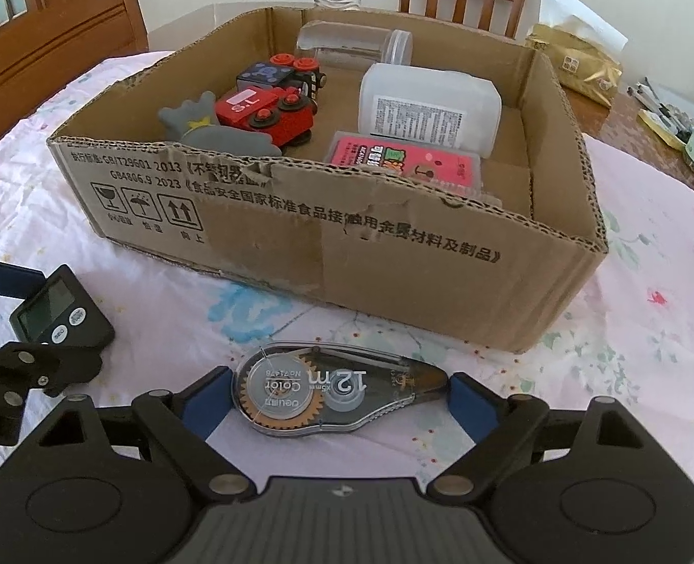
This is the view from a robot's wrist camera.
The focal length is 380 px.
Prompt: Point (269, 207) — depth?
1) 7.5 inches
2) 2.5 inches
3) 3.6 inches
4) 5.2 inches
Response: 4

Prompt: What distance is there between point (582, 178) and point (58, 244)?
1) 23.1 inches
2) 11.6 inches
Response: 2

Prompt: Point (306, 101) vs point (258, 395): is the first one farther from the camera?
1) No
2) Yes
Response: 2

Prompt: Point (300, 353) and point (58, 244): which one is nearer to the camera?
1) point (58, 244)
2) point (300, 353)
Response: 2

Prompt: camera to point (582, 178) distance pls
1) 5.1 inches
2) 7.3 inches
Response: 1

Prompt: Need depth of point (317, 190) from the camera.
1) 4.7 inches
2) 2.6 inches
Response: 1

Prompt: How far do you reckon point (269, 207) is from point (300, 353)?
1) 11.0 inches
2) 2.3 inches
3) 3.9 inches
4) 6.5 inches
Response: 2

